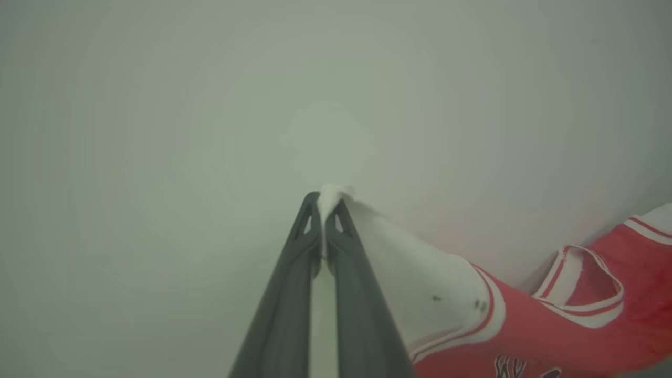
Q1. Give me the depth of pixel (424,97).
A1. ~18.0 cm

Q2. Could you figure out which of pixel (493,191) and pixel (295,120) is farther away?
A2. Pixel (493,191)

Q3. Give me the depth of pixel (249,271).
A3. ~20.5 cm

Q4. How far does the camera sit from pixel (378,196)?
A4. ~19.3 cm

Q5. If I drew a straight line from pixel (82,262) to pixel (493,191), how long would it be?
A5. ~32.6 cm

